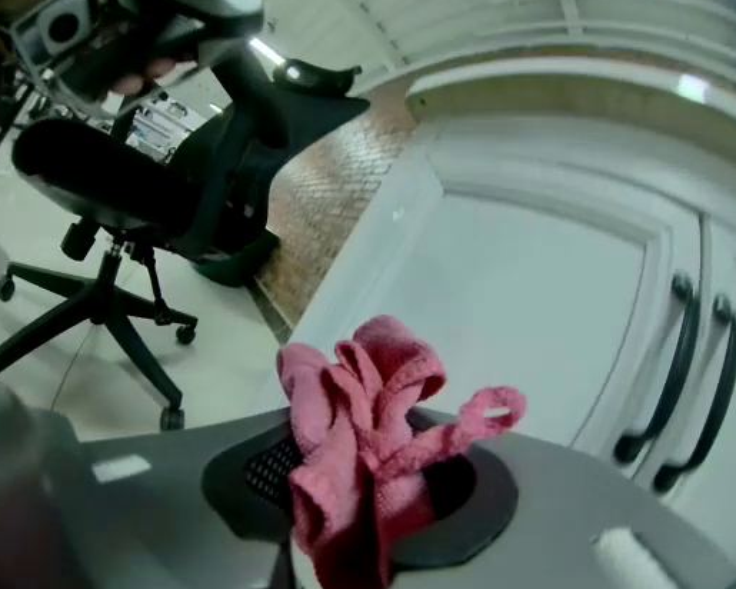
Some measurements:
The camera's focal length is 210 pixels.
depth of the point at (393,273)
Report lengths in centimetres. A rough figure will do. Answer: 22 centimetres
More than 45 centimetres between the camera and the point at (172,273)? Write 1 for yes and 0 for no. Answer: 1
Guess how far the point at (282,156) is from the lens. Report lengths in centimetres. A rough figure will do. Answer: 48 centimetres
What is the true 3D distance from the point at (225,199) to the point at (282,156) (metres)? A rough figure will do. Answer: 0.28 metres
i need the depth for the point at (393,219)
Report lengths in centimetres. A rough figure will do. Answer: 24 centimetres
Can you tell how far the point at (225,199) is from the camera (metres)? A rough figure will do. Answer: 0.29 metres
